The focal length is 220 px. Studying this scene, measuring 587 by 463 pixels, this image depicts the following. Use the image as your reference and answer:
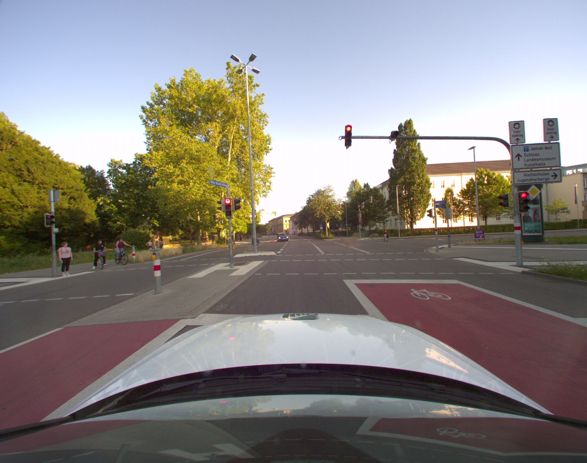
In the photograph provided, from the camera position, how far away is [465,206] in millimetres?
42344

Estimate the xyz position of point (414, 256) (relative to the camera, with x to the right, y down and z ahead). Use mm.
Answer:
(6822, 1543, 12802)

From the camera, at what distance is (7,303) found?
245 inches

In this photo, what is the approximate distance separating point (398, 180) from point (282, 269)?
3856 centimetres

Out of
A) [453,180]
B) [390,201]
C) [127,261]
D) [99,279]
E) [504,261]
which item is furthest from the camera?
[453,180]

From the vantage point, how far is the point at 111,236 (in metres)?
45.6

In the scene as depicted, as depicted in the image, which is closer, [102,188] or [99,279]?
[99,279]

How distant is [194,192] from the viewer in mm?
24116

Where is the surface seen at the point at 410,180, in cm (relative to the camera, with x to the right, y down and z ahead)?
(1971, -856, 3850)

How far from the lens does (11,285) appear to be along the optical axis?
9.47m

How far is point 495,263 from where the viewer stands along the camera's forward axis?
965 centimetres

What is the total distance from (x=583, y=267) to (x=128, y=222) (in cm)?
5185

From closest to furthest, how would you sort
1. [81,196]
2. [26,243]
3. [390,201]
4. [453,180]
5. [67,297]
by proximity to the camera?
[67,297] < [26,243] < [81,196] < [390,201] < [453,180]

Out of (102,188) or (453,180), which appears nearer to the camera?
(102,188)

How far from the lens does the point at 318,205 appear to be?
43.4 metres

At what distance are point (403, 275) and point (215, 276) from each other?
666 cm

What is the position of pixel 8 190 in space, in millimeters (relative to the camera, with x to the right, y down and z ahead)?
(-30566, -4201, 23259)

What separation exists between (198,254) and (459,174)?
191 ft

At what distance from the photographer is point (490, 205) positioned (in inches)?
1476

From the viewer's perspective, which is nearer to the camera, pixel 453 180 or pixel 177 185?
pixel 177 185

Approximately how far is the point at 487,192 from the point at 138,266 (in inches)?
1984

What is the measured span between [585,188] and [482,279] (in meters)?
66.8

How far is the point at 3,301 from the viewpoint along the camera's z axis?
21.5 ft
